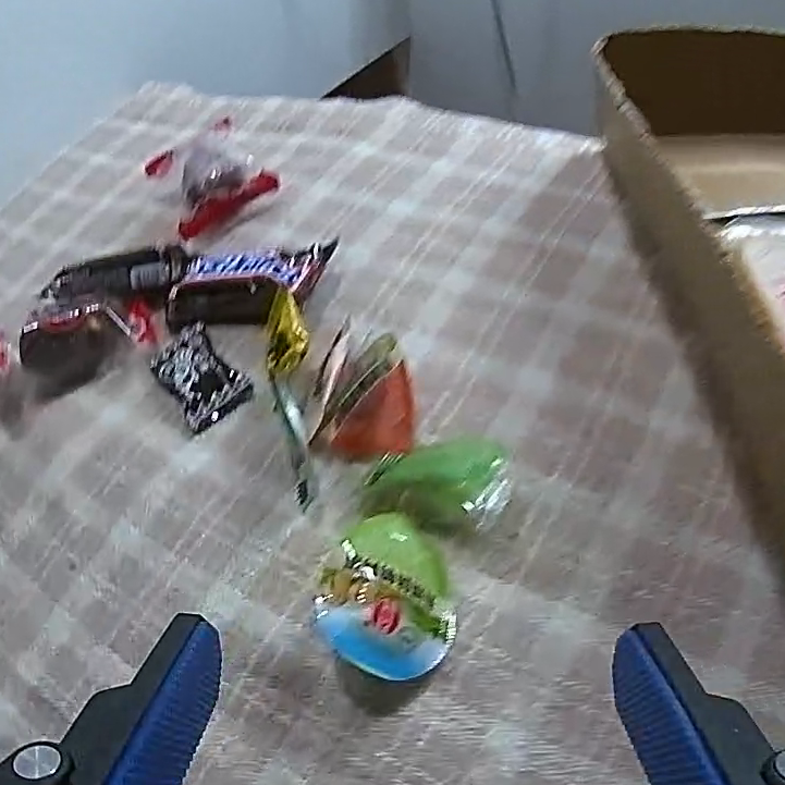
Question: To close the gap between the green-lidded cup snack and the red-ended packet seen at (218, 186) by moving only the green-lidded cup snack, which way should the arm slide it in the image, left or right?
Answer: left

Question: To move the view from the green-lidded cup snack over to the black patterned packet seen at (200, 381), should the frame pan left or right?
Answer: left

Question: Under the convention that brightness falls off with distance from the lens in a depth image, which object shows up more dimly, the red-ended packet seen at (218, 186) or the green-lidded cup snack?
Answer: the red-ended packet

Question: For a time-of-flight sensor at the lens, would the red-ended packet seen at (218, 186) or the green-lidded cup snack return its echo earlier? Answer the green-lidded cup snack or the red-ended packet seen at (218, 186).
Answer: the green-lidded cup snack

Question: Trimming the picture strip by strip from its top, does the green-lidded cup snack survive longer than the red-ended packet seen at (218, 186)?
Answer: yes

